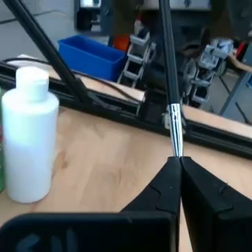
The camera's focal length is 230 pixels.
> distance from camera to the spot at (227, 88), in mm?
3234 millimeters.
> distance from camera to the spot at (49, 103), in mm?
234 millimeters.
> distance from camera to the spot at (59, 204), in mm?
303 millimeters.
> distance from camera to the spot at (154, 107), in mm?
465 millimeters.
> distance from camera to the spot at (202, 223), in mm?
67 millimeters.
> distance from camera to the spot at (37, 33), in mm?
410 millimeters.
